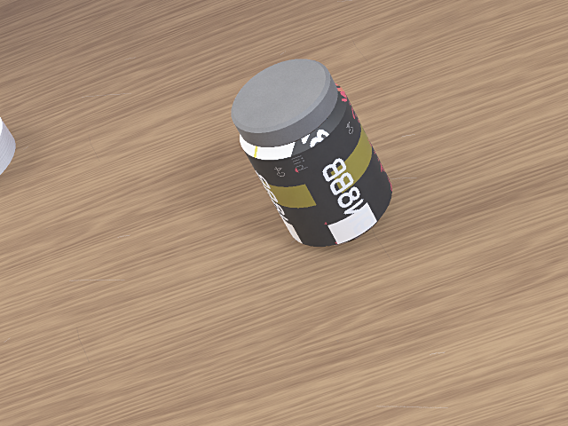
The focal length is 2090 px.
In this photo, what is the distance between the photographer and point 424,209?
1198mm

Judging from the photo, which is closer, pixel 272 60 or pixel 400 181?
pixel 400 181

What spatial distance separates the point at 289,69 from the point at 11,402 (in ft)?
0.836

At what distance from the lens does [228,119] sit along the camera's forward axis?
1.342 m

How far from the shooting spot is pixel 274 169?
45.91 inches

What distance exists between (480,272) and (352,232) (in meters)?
0.088

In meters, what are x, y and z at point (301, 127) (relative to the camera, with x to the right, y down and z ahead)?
(0.009, -0.047, 1.148)

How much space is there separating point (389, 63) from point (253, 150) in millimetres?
178

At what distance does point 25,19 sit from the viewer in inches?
60.63

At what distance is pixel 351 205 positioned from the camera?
118.4 cm

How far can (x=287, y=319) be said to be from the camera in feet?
3.865

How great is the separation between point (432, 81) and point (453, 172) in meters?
0.092

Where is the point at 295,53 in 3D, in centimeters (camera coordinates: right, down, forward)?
(0.8, -10.4, 136.5)

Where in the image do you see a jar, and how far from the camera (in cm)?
[311, 153], 115.6 cm

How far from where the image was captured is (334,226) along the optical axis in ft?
3.902

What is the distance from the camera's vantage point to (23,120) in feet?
4.727
